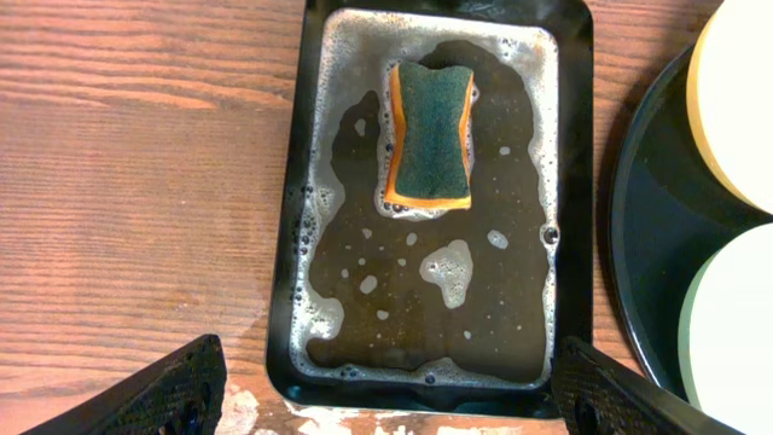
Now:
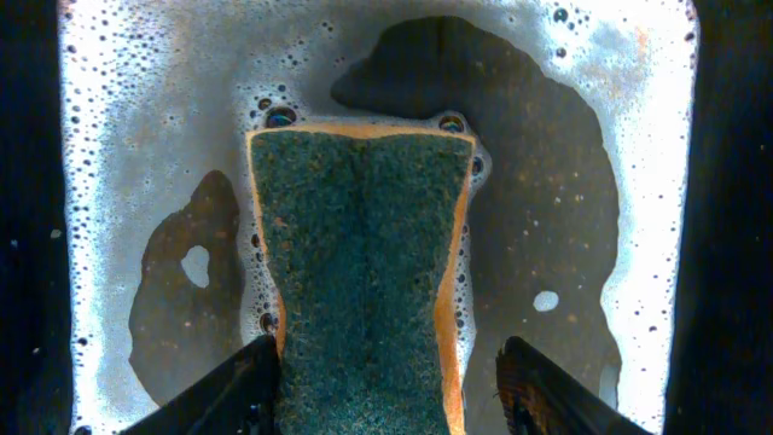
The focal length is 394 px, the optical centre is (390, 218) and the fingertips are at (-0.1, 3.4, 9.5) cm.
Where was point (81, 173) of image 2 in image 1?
[321, 87]
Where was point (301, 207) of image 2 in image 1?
[415, 86]
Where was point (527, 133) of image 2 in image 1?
[494, 84]
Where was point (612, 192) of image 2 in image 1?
[530, 107]
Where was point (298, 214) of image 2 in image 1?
[414, 88]
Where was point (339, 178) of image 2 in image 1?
[428, 78]
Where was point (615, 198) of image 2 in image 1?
[531, 110]
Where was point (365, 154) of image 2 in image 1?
[436, 72]
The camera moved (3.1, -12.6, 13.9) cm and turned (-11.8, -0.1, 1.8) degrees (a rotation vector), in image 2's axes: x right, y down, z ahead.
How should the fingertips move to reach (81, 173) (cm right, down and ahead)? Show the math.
In image 1: (321, 87)
Lens distortion: small
Without the rotation = (321, 87) rotated by (11.8, 0.1, -1.8) degrees = (309, -9)
Disparity in x = 309 - 81 = 228 px
Pixels from centre = 309 - 390 = -81 px
Depth = (focal length * move right - pixels from centre * move ahead) / disparity = (394 * 3.1 - (-81) * 13.9) / 228 = (1221.4 - (-1125.9)) / 228 = 2347.3 / 228 = 10.3 cm
Right of the camera = (x - centre x) * depth / focal length = (81 - 390) * 10.3 / 394 = -8.1 cm
Down from the camera = (y - centre y) * depth / focal length = (173 - 218) * 10.3 / 394 = -1.2 cm
Offset = (right, down, depth) - fingertips = (-8.1, -1.2, 10.3) - (-0.1, 3.4, 9.5) = (-8.0, -4.6, 0.8) cm
If I closed now, would that point be between the fingertips? no
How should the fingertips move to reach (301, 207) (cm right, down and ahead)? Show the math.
In image 1: (415, 86)
Lens distortion: small
Without the rotation = (415, 86) rotated by (11.8, 0.1, -1.8) degrees = (412, -13)
Disparity in y = -13 - 207 = -220 px
Pixels from centre = -13 - 218 = -231 px
Depth = (focal length * move down - pixels from centre * move ahead) / disparity = (394 * (-12.6) - (-231) * 13.9) / (-220) = (-4964.4 - (-3210.9)) / (-220) = -1753.5 / (-220) = 8.0 cm
Right of the camera = (x - centre x) * depth / focal length = (301 - 390) * 8.0 / 394 = -1.8 cm
Down from the camera = (y - centre y) * depth / focal length = (207 - 218) * 8.0 / 394 = -0.2 cm
Offset = (right, down, depth) - fingertips = (-1.8, -0.2, 8.0) - (-0.1, 3.4, 9.5) = (-1.7, -3.6, -1.5) cm
If I closed now, would that point be between the fingertips? no
